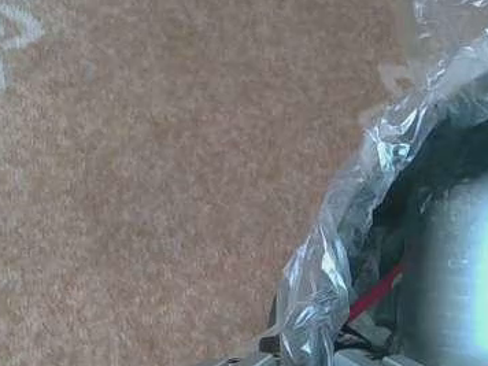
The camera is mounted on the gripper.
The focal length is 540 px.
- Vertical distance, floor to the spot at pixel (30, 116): 0.0cm
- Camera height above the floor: 43.4cm
